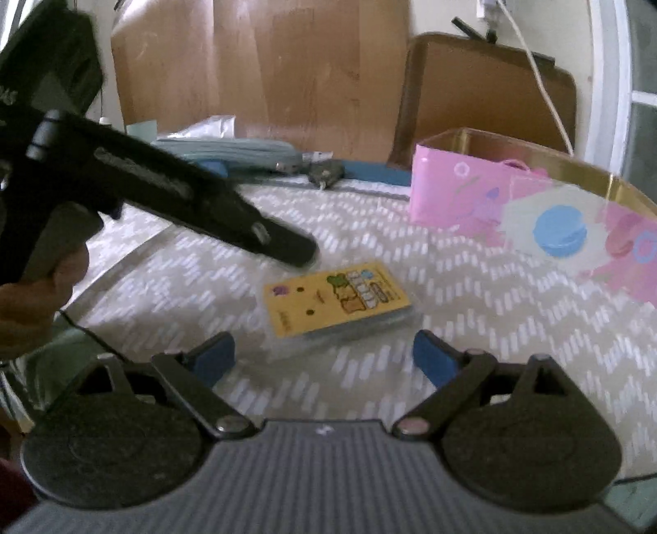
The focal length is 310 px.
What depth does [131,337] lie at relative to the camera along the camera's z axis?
5.73 inches

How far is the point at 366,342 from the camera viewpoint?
148 millimetres

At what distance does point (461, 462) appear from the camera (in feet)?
0.137

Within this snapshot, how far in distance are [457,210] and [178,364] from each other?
0.235 meters

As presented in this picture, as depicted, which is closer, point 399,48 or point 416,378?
point 416,378

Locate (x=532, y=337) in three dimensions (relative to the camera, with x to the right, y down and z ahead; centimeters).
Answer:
(11.7, 4.1, 14.2)

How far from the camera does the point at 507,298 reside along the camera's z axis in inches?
6.79

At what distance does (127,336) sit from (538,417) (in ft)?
0.624

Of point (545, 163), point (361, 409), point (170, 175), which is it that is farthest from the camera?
point (545, 163)

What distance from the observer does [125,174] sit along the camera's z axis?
0.079 metres

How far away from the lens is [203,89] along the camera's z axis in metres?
0.567

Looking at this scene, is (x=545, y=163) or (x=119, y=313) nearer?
(x=119, y=313)

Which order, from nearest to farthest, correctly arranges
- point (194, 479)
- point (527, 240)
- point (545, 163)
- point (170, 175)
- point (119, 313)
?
point (194, 479), point (170, 175), point (119, 313), point (527, 240), point (545, 163)

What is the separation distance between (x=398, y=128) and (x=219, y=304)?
482 millimetres

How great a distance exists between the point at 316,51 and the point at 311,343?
555 millimetres

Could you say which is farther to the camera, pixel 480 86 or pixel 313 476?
pixel 480 86

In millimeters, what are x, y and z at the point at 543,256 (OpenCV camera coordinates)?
(180, -8, 208)

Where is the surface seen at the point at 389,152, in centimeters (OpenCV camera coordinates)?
(11.8, -22.0, 54.7)

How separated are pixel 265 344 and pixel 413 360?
0.073 meters

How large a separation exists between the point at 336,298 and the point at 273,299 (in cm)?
3.5

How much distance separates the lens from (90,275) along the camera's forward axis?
19.8 cm

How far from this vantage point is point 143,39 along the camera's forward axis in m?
0.505

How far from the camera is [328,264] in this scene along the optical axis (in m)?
0.211
